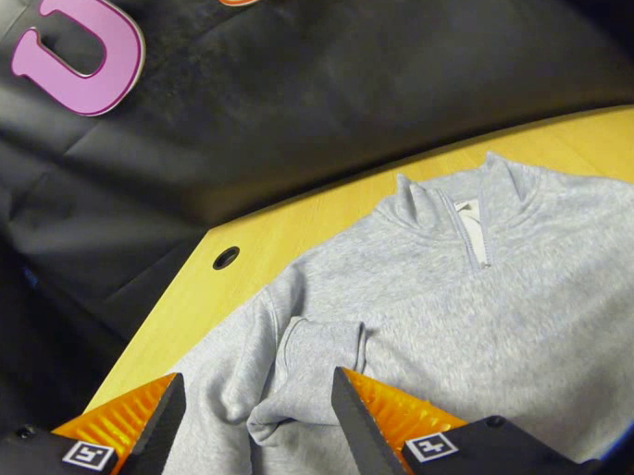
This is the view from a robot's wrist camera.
(1) Depth ordering question: the point at (462, 84) in front of the point at (249, 132) relative to the camera?
Solution: yes
(2) Depth ordering question: the point at (34, 218) in front of the point at (183, 40) relative to the camera?
Solution: no
(3) Depth ordering question: the point at (118, 137) in front of the point at (79, 317) relative to the camera?
Solution: yes
